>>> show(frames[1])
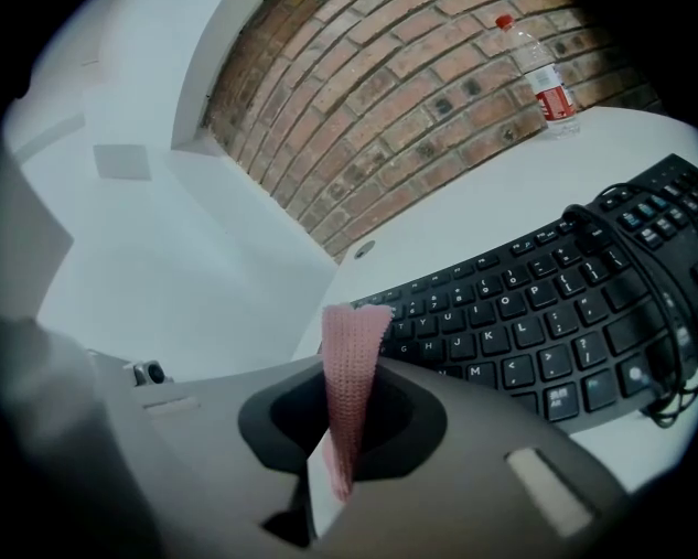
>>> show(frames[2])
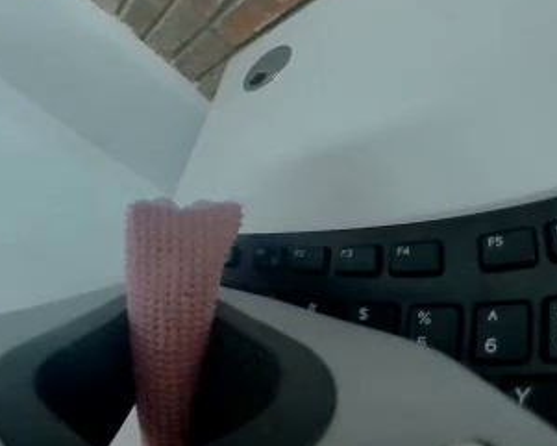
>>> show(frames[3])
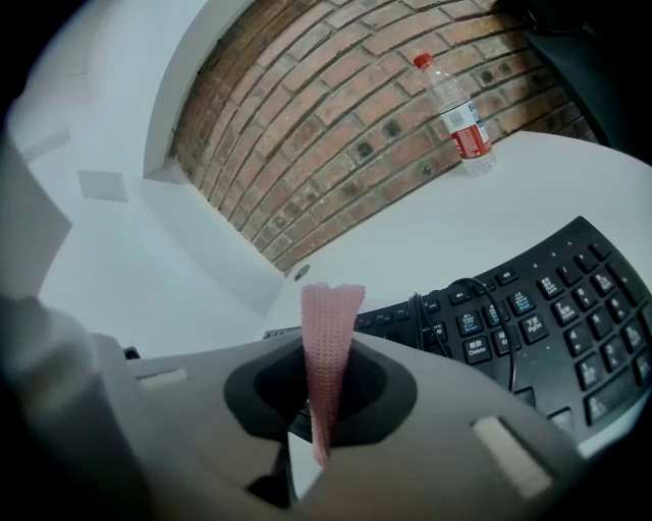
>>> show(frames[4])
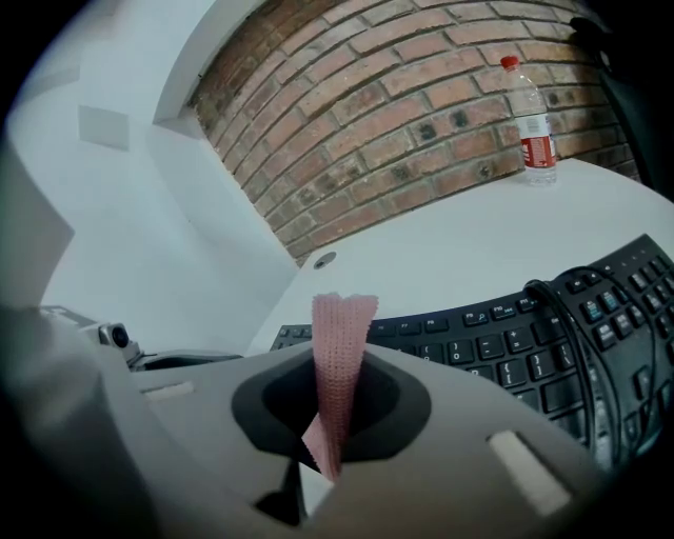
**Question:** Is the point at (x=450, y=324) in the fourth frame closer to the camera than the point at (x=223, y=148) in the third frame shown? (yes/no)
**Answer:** yes

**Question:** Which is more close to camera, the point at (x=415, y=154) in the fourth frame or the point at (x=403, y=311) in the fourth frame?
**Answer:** the point at (x=403, y=311) in the fourth frame

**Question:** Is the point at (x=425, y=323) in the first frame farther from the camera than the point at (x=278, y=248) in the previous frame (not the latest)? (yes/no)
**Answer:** no

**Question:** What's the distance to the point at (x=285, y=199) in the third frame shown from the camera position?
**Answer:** 17.0 inches

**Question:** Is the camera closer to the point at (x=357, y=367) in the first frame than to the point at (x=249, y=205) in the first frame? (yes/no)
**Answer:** yes

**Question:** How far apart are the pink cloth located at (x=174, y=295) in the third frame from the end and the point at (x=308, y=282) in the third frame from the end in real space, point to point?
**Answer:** 2.3 inches

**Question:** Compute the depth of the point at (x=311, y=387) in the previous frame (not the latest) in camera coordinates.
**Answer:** 3.1 inches

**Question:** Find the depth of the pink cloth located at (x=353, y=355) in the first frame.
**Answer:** 2.8 inches

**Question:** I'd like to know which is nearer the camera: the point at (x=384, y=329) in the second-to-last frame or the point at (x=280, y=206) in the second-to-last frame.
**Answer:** the point at (x=384, y=329) in the second-to-last frame

